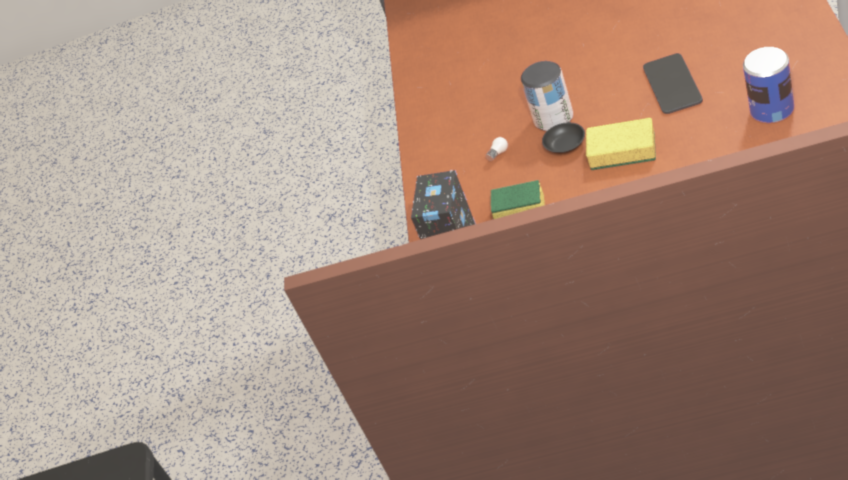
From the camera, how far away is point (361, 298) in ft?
4.50

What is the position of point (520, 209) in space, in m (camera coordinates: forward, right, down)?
(2.117, 0.163, -0.052)

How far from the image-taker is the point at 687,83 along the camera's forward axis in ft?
7.38

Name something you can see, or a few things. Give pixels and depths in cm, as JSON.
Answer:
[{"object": "can", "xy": [546, 94], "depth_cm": 221.9}]

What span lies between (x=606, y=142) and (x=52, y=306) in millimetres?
2105

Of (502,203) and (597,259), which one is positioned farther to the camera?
(502,203)

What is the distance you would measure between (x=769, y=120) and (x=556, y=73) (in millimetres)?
375

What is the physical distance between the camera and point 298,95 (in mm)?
4063

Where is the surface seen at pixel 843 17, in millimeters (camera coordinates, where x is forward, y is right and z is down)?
(2974, 995, -528)

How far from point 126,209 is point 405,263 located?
272.6cm

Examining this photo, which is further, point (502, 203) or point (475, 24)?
point (475, 24)

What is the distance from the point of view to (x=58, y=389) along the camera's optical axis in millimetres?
3428

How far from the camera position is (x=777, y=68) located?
6.732 feet

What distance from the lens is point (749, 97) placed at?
6.940 ft

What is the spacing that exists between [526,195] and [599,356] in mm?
687

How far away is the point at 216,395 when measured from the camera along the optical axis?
10.609 feet

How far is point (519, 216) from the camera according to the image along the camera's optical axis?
1.33m

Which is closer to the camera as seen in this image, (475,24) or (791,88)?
(791,88)
